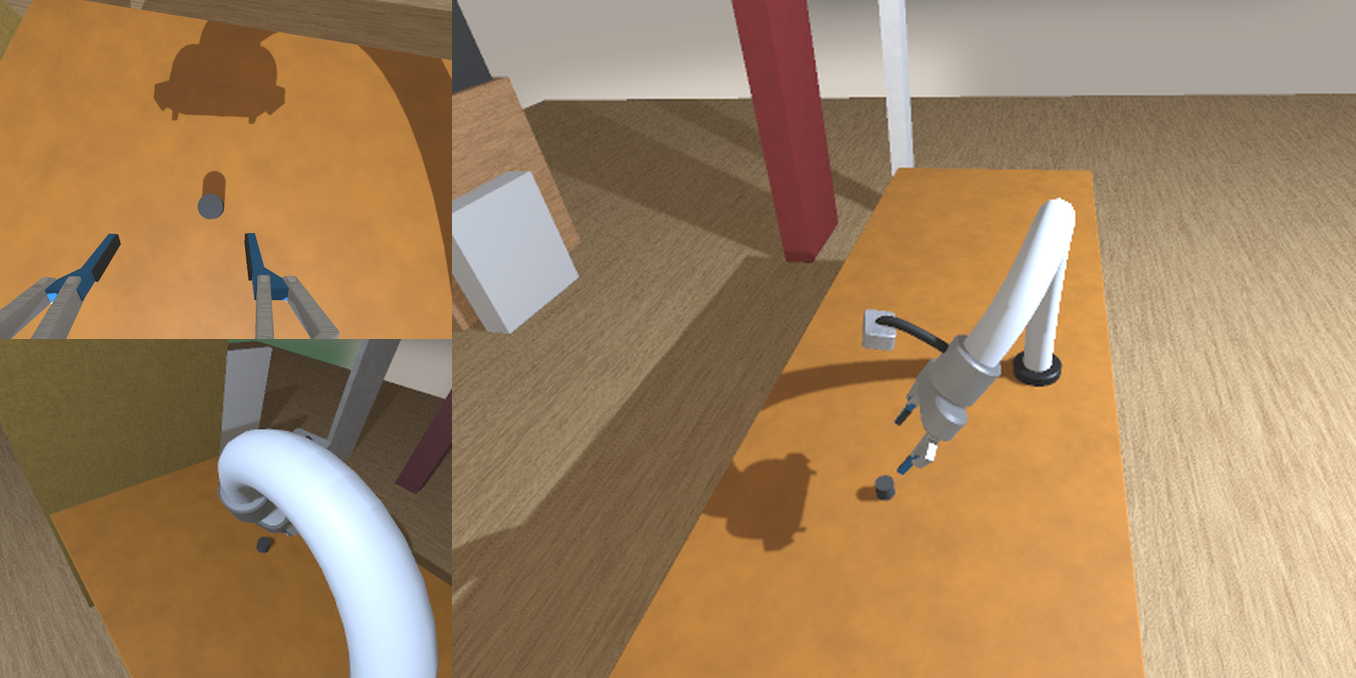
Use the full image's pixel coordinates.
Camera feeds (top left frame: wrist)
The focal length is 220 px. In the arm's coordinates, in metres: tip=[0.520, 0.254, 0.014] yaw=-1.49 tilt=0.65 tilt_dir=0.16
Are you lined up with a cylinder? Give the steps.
Cylinder: at (211, 206)
Going straight down, the gripper lands at: (205, 229)
Offset right in the picture ≈ 0.009 m
Offset up in the picture ≈ 0.027 m
Picture right, in the arm's axes = (cos(yaw), sin(yaw)) = (cos(-1.49), sin(-1.49)) = (0.081, -0.997)
Picture up, in the arm's axes = (-sin(yaw), cos(yaw)) = (0.997, 0.081)
Move = offset right × picture right + offset up × picture up = 0.009 × (0.081, -0.997) + 0.027 × (0.997, 0.081) = (0.028, -0.007) m
Target = tip + move = (0.520, 0.254) + (0.028, -0.007) = (0.548, 0.247) m
Length of the move = √(0.028² + (-0.007)²) = 0.029 m
Lined up (within 0.02 m)? 0.029 ≥ 0.02, so no
